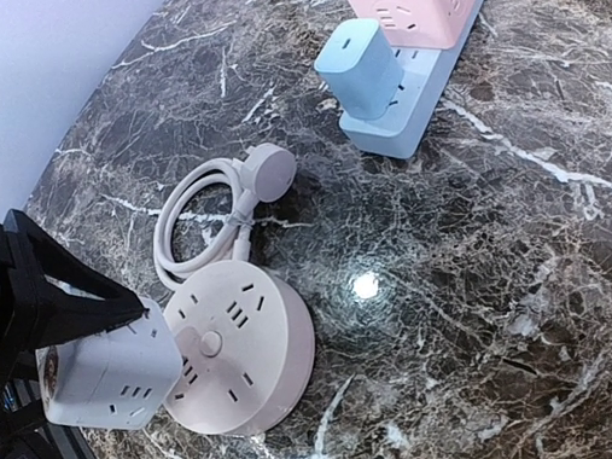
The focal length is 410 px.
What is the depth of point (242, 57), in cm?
36.3
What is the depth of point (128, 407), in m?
0.19
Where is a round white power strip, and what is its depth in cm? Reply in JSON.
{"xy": [239, 324], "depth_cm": 22.0}
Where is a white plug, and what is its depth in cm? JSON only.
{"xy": [105, 379], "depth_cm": 16.7}
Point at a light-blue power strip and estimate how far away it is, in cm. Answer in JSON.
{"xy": [388, 88], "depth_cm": 21.3}
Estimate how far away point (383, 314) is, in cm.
21.2
